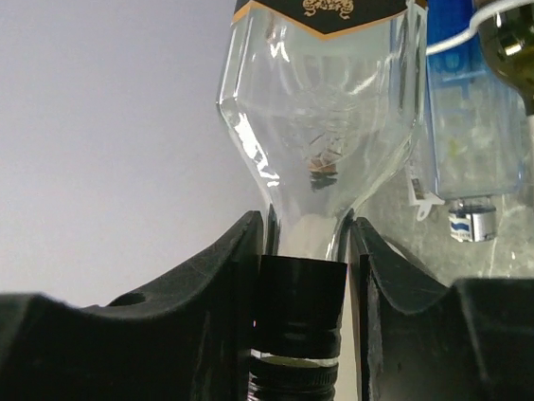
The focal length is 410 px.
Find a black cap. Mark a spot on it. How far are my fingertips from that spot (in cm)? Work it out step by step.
Where the fingertips would meet: at (308, 223), depth ~ 14.9 cm
Black cap: at (301, 282), depth ~ 12.0 cm
Ahead = object depth - fingertip depth = 12.0 - 14.9 = -2.9 cm
Right of the fingertips ~ -0.1 cm
Down from the fingertips ~ 1.4 cm
Total distance = sqrt(ahead**2 + right**2 + down**2) = sqrt((-2.9)**2 + (-0.1)**2 + 1.4**2) = 3.2 cm
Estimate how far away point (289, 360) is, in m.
0.115
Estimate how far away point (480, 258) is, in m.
0.383
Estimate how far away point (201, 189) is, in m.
0.687
